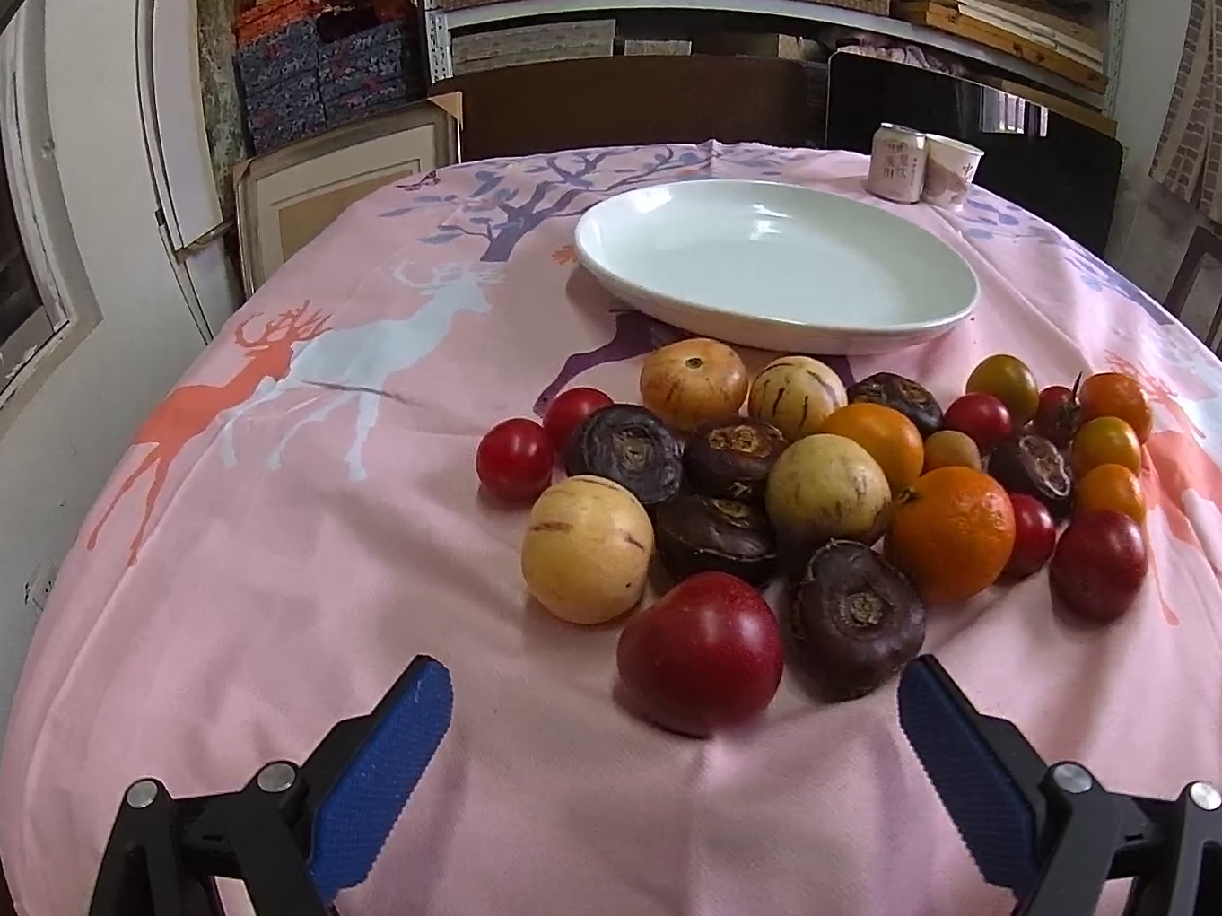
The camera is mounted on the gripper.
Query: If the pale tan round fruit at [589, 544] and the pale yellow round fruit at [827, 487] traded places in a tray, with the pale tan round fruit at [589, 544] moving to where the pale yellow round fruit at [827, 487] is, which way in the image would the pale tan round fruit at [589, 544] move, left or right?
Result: Right.
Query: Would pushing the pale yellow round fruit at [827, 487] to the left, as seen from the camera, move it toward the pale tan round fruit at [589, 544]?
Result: Yes.
